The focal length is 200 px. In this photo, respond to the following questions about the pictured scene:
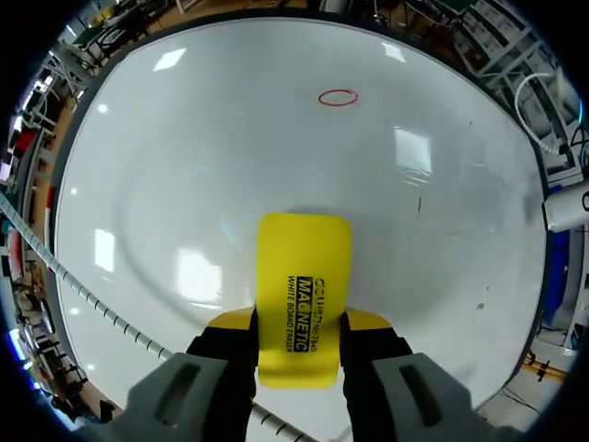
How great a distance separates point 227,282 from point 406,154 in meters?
0.165

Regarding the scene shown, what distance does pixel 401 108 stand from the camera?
0.138m

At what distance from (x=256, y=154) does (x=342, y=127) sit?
0.067 m

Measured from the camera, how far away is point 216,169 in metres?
0.129

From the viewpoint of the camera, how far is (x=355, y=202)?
12.8 centimetres

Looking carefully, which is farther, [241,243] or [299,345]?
[241,243]

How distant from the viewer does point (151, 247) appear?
0.399 feet

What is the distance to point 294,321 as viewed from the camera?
0.097 meters

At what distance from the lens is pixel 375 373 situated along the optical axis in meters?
0.050

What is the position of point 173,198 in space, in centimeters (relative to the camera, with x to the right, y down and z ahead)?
(-9.0, -1.7, 12.6)

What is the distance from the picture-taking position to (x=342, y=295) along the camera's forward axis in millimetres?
99

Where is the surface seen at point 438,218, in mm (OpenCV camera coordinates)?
(117, -3, 129)

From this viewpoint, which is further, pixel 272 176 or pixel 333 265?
pixel 272 176

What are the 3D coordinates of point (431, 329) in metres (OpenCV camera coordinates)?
(0.117, 0.093, 0.119)

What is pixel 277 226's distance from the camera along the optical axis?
103 mm

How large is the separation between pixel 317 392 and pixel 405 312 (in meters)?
0.095

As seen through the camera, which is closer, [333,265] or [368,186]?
[333,265]

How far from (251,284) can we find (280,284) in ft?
0.104

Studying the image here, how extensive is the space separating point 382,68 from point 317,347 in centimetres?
25.0

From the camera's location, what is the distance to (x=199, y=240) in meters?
0.123

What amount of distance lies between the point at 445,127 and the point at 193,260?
0.256 metres
